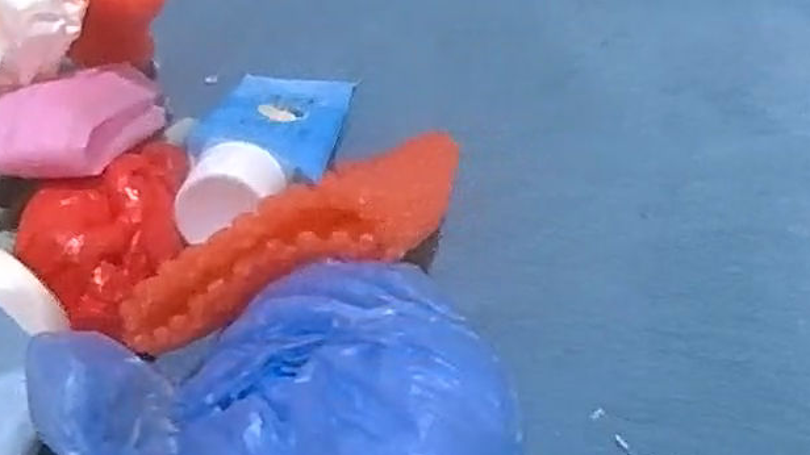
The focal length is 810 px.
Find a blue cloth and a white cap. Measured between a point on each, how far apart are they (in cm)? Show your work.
Blue cloth: at (672, 209), depth ≈ 24.7 cm
White cap: at (234, 174), depth ≈ 21.6 cm
Difference in the image plane ≈ 13.8 cm
Depth difference = 24.7 - 21.6 = 3.1 cm
Distance = √(difference in the image plane² + depth difference²) = √(13.8² + 3.1²) = 14.1 cm
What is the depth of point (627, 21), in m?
0.333
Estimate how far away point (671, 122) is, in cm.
28.1
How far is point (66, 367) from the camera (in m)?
0.145
